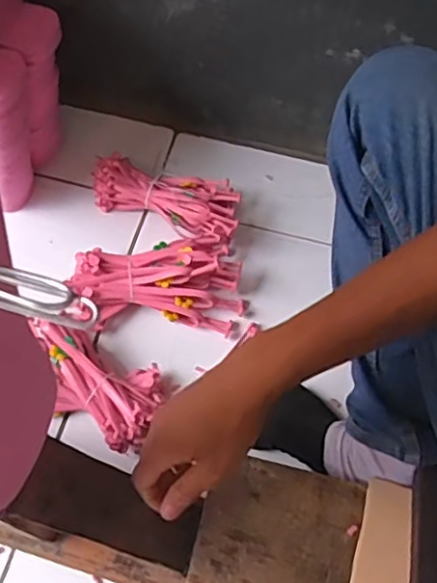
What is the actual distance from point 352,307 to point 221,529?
27.6cm

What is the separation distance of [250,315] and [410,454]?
26.6 centimetres

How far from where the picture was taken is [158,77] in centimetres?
81.3

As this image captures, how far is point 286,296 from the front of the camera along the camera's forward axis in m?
0.790

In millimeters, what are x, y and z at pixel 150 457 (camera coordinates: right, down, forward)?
(-52, 123, 458)

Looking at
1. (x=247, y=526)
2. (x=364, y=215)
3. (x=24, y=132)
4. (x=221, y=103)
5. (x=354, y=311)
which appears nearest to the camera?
(x=354, y=311)

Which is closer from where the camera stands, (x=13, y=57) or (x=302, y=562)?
(x=302, y=562)

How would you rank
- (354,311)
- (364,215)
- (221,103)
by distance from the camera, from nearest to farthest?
(354,311) → (364,215) → (221,103)

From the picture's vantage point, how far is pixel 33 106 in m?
0.732

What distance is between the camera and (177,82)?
814 mm

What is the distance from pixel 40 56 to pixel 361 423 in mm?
545

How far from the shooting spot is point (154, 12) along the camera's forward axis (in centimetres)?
71.9

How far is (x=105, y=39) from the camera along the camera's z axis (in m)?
0.768

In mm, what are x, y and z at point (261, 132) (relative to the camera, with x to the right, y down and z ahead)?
(62, -235, 866)

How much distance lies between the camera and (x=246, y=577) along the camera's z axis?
565 millimetres

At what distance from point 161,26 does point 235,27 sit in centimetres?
9.7

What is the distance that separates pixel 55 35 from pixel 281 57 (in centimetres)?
28.4

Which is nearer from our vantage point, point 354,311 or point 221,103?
point 354,311

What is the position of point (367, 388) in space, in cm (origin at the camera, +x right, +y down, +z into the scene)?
(14.0, 9.0, 59.3)

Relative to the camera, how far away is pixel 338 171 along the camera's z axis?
0.549 metres

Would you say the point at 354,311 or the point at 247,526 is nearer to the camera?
the point at 354,311

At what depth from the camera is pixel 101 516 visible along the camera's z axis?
49.1 cm

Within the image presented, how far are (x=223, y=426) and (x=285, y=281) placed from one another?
39.7cm
